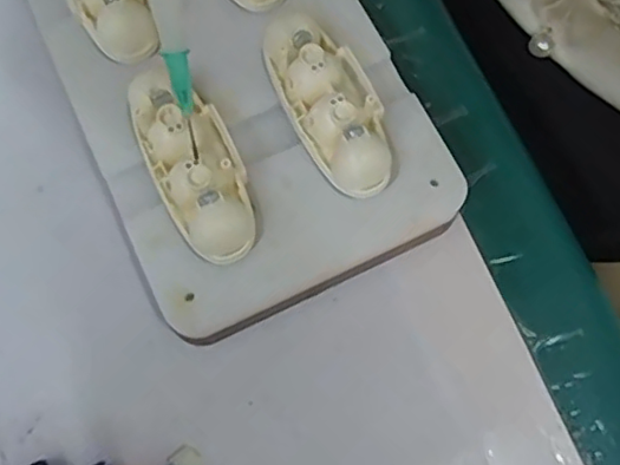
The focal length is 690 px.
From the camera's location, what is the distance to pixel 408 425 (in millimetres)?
212

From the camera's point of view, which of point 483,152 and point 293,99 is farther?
point 483,152

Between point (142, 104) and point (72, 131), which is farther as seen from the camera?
point (72, 131)

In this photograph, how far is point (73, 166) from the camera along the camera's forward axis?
0.233m

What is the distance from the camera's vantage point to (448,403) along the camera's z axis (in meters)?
0.214

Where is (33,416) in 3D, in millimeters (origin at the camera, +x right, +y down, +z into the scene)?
(-82, 55, 208)

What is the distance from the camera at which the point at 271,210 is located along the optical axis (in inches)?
8.18

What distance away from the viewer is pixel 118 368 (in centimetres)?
21.4

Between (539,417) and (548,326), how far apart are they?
28mm

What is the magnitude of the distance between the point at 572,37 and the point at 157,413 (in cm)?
21.0

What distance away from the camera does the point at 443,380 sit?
0.216 meters

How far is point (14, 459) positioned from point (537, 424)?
155 mm

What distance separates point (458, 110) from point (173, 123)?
0.100 meters

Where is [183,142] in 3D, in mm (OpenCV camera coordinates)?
(-37, -26, 203)

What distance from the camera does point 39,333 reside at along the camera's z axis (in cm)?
21.7

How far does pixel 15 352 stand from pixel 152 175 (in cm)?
6.9

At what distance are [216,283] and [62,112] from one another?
88 millimetres

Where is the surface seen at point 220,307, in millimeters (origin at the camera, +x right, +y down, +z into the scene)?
(-26, 22, 200)

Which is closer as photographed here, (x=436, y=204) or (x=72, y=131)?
(x=436, y=204)

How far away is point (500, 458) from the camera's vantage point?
0.683ft

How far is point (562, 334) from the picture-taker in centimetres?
21.7
